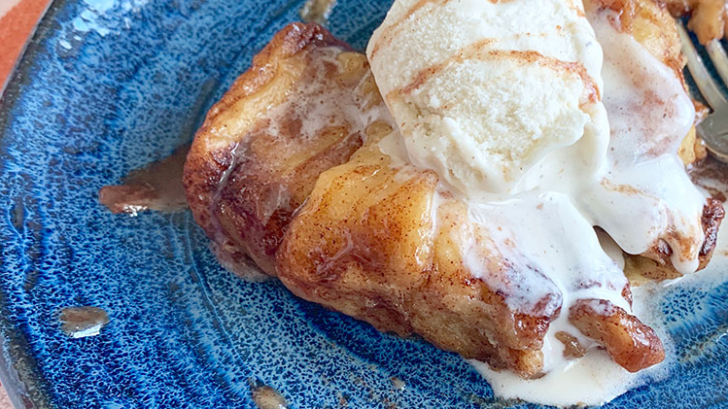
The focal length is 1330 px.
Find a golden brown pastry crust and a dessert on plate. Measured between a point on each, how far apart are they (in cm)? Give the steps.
Golden brown pastry crust: at (404, 216), depth ≈ 30.0 cm
Dessert on plate: at (483, 154), depth ≈ 30.6 cm
Gap across the image ≈ 2.3 cm
Depth gap = 30.6 − 30.0 = 0.6 cm
Straight-line distance = √(gap across the image² + depth gap²) = √(2.3² + 0.6²) = 2.4 cm
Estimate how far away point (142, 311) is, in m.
0.324
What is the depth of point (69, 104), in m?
0.354
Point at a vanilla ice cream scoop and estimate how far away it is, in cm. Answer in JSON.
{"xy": [492, 71], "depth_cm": 30.8}
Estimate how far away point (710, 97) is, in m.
0.364
